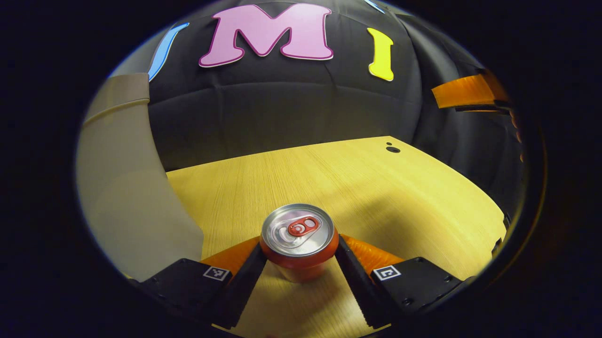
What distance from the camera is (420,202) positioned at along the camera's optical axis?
0.847 feet

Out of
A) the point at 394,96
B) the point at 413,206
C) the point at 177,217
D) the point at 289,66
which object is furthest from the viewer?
the point at 394,96

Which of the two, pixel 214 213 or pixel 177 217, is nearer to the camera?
pixel 177 217

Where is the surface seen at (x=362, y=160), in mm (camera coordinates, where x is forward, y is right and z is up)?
(414, 182, 45)

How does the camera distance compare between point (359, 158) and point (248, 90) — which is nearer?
point (248, 90)

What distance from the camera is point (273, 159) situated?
16.93 inches

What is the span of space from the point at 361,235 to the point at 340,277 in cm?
8.8

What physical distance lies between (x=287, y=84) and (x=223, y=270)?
429mm

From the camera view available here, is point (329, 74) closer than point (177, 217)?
No

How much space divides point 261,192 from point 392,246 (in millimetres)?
282

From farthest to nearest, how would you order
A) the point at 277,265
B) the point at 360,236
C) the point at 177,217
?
the point at 360,236, the point at 177,217, the point at 277,265

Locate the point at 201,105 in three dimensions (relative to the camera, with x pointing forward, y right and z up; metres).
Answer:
(0.290, -0.263, 0.204)

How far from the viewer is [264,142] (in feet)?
1.446

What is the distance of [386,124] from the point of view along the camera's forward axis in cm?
52.6

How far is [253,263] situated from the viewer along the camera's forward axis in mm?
90

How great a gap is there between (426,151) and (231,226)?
0.854 m

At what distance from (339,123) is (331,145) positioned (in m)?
0.091

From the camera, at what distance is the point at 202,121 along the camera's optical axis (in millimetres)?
325

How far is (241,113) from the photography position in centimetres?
35.2

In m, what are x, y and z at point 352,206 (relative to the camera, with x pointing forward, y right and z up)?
(0.270, 0.099, -0.071)

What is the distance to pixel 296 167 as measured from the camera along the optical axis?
39.0cm

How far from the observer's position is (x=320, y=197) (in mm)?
296

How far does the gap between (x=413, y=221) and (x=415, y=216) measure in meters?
0.016
